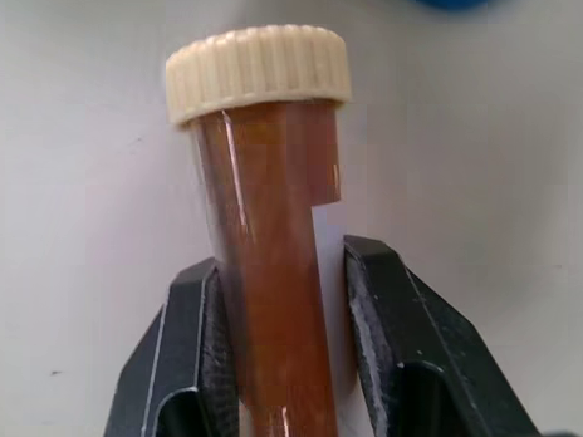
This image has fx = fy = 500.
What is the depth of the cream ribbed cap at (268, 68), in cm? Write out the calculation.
Real size ~ 3.0 cm
Endpoints: (167, 82), (346, 58)
Size in the image = sqrt((346 - 167)**2 + (82 - 58)**2) = 181 px
Depth = focal length * real size / size in the image = 500 * 3.0 / 181 = 8.3 cm
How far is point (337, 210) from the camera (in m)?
0.087
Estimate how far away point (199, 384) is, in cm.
6.5
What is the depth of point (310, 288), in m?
0.084
